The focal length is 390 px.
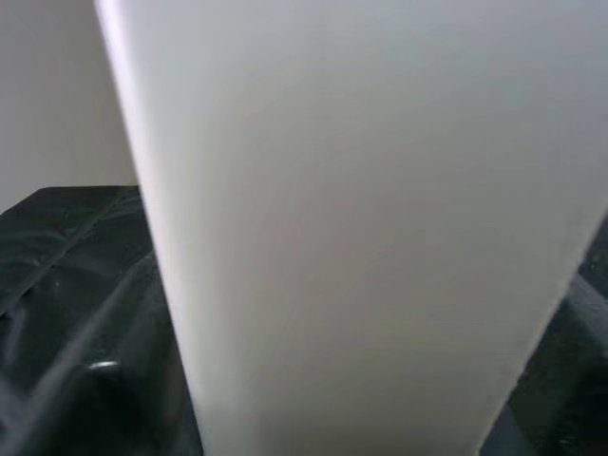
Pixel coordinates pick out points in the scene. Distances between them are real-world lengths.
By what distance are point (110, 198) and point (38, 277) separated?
20.0 centimetres

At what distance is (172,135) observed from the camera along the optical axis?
0.05 meters

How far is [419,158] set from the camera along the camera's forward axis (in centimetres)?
5.3

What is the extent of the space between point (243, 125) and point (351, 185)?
0.056ft

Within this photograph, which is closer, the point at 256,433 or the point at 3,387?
the point at 256,433

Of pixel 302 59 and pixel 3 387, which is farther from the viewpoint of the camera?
pixel 3 387

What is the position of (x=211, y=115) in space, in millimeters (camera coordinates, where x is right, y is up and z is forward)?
(-13, 14, 51)

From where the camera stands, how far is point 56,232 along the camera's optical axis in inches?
18.45

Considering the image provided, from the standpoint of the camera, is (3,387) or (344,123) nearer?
(344,123)

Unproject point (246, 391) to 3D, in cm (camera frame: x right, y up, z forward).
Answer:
(-1.0, -2.6, 6.0)

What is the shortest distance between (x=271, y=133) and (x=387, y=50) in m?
0.02

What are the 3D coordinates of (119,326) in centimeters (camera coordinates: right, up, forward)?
(-2.9, -1.5, 5.8)

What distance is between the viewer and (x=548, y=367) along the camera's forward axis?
0.06 meters

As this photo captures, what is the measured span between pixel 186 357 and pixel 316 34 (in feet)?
0.17

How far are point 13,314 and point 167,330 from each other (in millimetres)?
370

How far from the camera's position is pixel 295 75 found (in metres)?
0.05

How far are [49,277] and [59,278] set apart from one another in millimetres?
11

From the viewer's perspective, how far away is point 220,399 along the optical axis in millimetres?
61

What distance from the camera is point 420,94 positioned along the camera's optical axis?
4.9 cm

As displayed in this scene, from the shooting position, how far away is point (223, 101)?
0.05 metres

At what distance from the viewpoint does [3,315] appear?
1.107 feet
